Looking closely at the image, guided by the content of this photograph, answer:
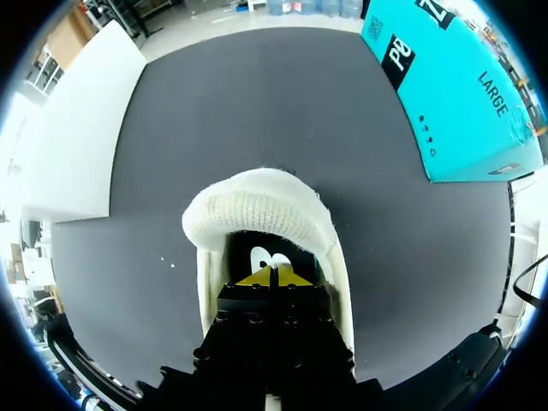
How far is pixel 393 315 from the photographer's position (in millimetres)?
136

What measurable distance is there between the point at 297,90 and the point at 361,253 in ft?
0.60

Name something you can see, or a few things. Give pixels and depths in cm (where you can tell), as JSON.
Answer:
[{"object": "dark insole", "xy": [261, 258], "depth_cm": 11.5}, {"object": "teal box", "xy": [445, 103]}]

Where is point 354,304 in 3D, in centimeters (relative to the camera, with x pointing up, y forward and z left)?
(-10.0, 14.3, -7.7)

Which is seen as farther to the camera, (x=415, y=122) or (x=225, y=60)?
(x=225, y=60)

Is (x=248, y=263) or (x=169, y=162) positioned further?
(x=169, y=162)

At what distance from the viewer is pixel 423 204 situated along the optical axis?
0.497 ft

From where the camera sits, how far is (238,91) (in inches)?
7.15

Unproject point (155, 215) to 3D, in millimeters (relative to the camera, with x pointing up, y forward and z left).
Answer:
(-15, 166, 129)

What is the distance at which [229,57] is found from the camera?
0.19m

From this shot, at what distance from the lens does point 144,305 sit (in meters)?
0.15

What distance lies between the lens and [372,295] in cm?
14.2

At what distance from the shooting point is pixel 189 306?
15.0 cm

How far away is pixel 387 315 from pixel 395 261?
2.44 inches

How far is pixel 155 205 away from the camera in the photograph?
0.549 ft

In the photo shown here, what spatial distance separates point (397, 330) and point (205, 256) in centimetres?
22.0

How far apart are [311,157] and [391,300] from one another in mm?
171
